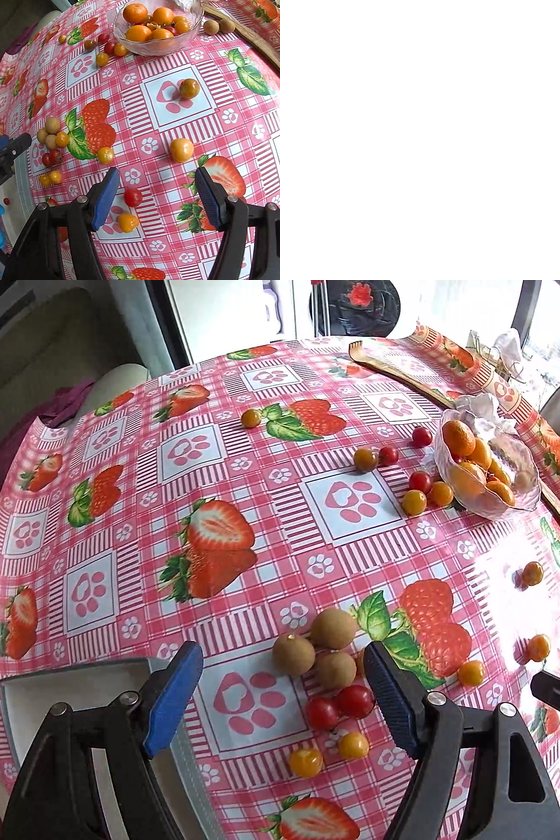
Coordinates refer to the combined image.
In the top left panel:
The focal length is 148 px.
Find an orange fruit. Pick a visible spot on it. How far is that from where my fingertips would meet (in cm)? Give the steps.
Where the fingertips would meet: at (157, 173), depth ≈ 12.9 cm
Orange fruit: at (181, 149), depth ≈ 13.9 cm
Ahead = object depth - fingertip depth = 13.9 - 12.9 = 1.0 cm
Right of the fingertips ≈ 2.3 cm
Down from the fingertips ≈ -2.0 cm
Straight-line distance = √(ahead² + right² + down²) = √(1.0² + 2.3² + (-2.0)²) = 3.2 cm
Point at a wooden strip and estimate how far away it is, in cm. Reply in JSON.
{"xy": [263, 43], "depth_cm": 15.0}
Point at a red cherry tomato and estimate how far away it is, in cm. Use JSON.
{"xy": [133, 197], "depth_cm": 14.1}
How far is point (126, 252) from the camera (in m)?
0.144
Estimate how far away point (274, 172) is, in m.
0.130
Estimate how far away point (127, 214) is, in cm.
14.5
